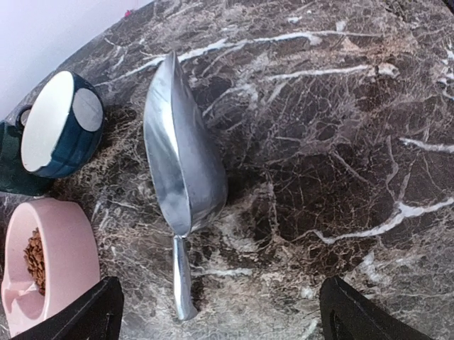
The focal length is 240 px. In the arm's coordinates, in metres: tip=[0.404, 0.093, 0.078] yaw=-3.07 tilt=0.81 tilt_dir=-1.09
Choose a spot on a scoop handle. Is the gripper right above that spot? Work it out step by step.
Scoop handle: at (186, 311)
Going straight down, the gripper lands at: (258, 273)
Error right in the image: about -0.049 m
Error up in the image: about -0.031 m
Image right, in the arm's axes = (cos(yaw), sin(yaw)) = (cos(-3.07), sin(-3.07)) = (-0.997, -0.072)
Image up, in the arm's axes = (-sin(yaw), cos(yaw)) = (0.072, -0.997)
Move = error right * image right + error up * image up = -0.049 * (-0.997, -0.072) + (-0.031) * (0.072, -0.997) = (0.047, 0.034) m
Target = tip + move = (0.404, 0.093) + (0.047, 0.034) = (0.451, 0.127) m
Distance to move = sqrt(0.047^2 + 0.034^2) = 0.058 m
Lined up (within 0.02 m)? 0.058 >= 0.02, so no
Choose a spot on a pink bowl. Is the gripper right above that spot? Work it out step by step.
Pink bowl: at (72, 262)
Going straight down, the gripper lands at: (258, 273)
Error right in the image: about -0.163 m
Error up in the image: about -0.005 m, ignoring height (the point only appears above the landing spot because of the viewpoint)
Image right, in the arm's axes = (cos(yaw), sin(yaw)) = (cos(-3.07), sin(-3.07)) = (-0.997, -0.072)
Image up, in the arm's axes = (-sin(yaw), cos(yaw)) = (0.072, -0.997)
Move = error right * image right + error up * image up = -0.163 * (-0.997, -0.072) + (-0.005) * (0.072, -0.997) = (0.162, 0.017) m
Target = tip + move = (0.404, 0.093) + (0.162, 0.017) = (0.566, 0.110) m
Distance to move = sqrt(0.162^2 + 0.017^2) = 0.163 m
Lined up (within 0.02 m)? 0.163 >= 0.02, so no
